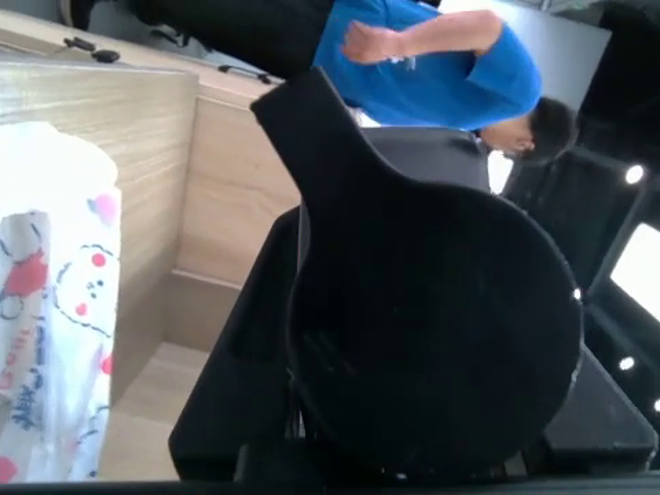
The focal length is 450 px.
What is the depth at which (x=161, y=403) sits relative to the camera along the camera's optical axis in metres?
0.692

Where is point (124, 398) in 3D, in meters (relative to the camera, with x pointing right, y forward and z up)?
(-0.311, 0.680, -0.227)

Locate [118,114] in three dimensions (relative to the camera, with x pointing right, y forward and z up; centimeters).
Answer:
(-22.2, 47.2, 14.0)

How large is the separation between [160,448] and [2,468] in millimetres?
259

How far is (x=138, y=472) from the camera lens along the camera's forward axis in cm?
57.3

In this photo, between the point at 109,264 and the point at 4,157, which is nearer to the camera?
the point at 4,157

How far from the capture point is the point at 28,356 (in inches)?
14.93

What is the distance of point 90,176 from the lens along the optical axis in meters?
0.329

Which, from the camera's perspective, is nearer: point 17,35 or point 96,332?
point 96,332

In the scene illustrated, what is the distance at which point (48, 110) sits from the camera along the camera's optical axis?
14.13 inches

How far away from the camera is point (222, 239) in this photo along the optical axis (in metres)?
0.767

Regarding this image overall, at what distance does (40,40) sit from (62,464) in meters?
0.620

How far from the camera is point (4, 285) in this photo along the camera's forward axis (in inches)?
13.95

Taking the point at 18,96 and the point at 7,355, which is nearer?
the point at 18,96

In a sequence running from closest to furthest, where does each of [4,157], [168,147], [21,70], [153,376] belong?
[4,157] < [21,70] < [168,147] < [153,376]

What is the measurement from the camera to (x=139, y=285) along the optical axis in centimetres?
65.4

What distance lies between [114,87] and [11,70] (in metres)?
0.144

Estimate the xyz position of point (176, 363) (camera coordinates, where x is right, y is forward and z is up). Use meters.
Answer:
(-0.266, 0.781, -0.201)

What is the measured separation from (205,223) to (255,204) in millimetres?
91

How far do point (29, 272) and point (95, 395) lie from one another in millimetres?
118

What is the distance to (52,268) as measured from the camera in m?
0.348

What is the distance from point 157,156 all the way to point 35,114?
0.853 feet

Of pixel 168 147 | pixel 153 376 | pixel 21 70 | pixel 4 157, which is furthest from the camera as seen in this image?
pixel 153 376
